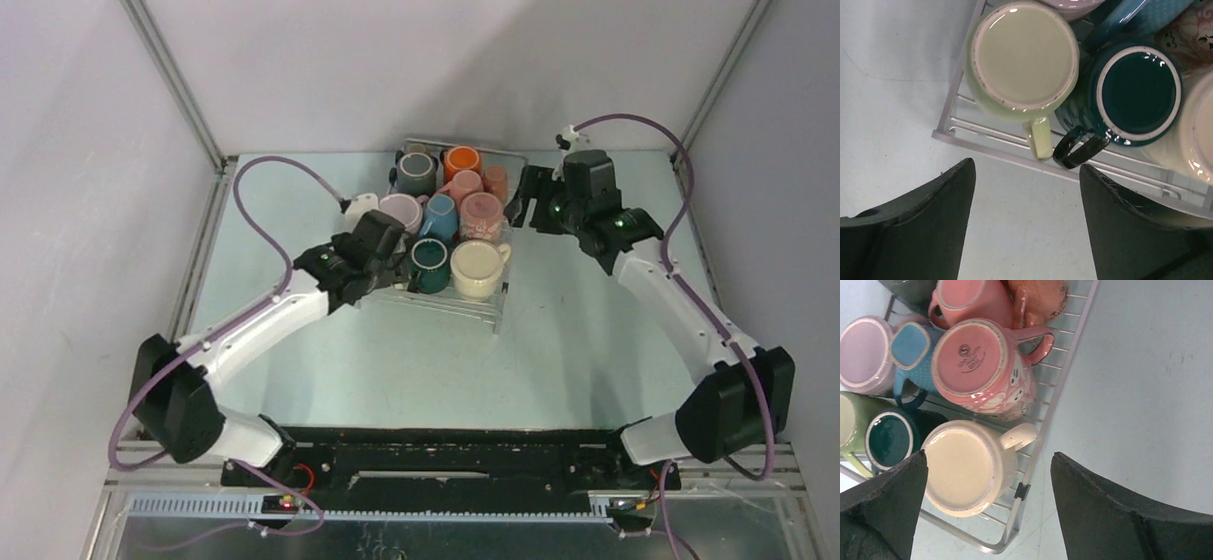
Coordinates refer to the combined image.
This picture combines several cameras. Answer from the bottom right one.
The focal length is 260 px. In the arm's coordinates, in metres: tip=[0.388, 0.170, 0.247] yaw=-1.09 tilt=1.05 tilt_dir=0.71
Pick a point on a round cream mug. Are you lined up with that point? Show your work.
Round cream mug: pixel (965, 469)
Where the gripper would land if lowered vertically: (1051, 456)
Gap right in the picture ≈ -0.069 m
Gap up in the picture ≈ -0.013 m
Picture right, in the arm's axes = (cos(yaw), sin(yaw)) = (cos(-1.09), sin(-1.09)) = (0.462, -0.887)
Picture up, in the arm's axes = (-sin(yaw), cos(yaw)) = (0.887, 0.462)
Move = gap right · picture right + gap up · picture up = -0.069 · (0.462, -0.887) + (-0.013) · (0.887, 0.462) = (-0.043, 0.055) m
Goal = tip + move = (0.388, 0.170) + (-0.043, 0.055) = (0.345, 0.225) m
Length of the move = √((-0.043)² + 0.055²) = 0.070 m
Lined up (within 0.02 m)? 0.070 ≥ 0.02, so no
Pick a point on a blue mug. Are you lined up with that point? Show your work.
Blue mug: pixel (913, 350)
Where the gripper would land if lowered vertically: (1051, 456)
Gap right in the picture ≈ -0.122 m
Gap up in the picture ≈ 0.114 m
Picture right, in the arm's axes = (cos(yaw), sin(yaw)) = (cos(-1.09), sin(-1.09)) = (0.462, -0.887)
Picture up, in the arm's axes = (-sin(yaw), cos(yaw)) = (0.887, 0.462)
Move = gap right · picture right + gap up · picture up = -0.122 · (0.462, -0.887) + 0.114 · (0.887, 0.462) = (0.045, 0.161) m
Goal = tip + move = (0.388, 0.170) + (0.045, 0.161) = (0.433, 0.331) m
Length of the move = √(0.045² + 0.161²) = 0.167 m
Lined up (within 0.02 m)? 0.167 ≥ 0.02, so no
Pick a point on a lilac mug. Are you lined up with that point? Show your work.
Lilac mug: pixel (861, 354)
Where the gripper would land if lowered vertically: (1051, 456)
Gap right in the picture ≈ -0.217 m
Gap up in the picture ≈ 0.130 m
Picture right, in the arm's axes = (cos(yaw), sin(yaw)) = (cos(-1.09), sin(-1.09)) = (0.462, -0.887)
Picture up, in the arm's axes = (-sin(yaw), cos(yaw)) = (0.887, 0.462)
Move = gap right · picture right + gap up · picture up = -0.217 · (0.462, -0.887) + 0.130 · (0.887, 0.462) = (0.015, 0.253) m
Goal = tip + move = (0.388, 0.170) + (0.015, 0.253) = (0.403, 0.423) m
Length of the move = √(0.015² + 0.253²) = 0.253 m
Lined up (within 0.02 m)? 0.253 ≥ 0.02, so no
